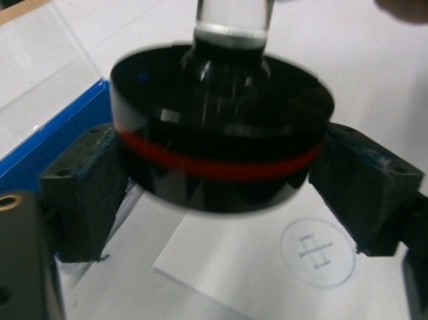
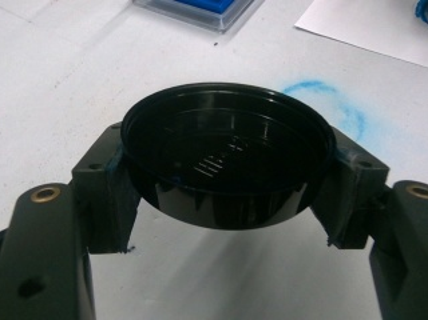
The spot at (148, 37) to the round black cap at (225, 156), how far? Approximately 14 cm.
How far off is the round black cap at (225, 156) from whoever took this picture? Maybe 10 cm.
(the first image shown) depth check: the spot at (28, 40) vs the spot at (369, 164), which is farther It's the spot at (28, 40).
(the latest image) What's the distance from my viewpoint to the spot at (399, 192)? About 7 cm.
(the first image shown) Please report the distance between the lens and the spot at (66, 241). Its depth is about 7 cm.
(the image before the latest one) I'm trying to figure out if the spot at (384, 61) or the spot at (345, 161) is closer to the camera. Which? Closer: the spot at (345, 161)
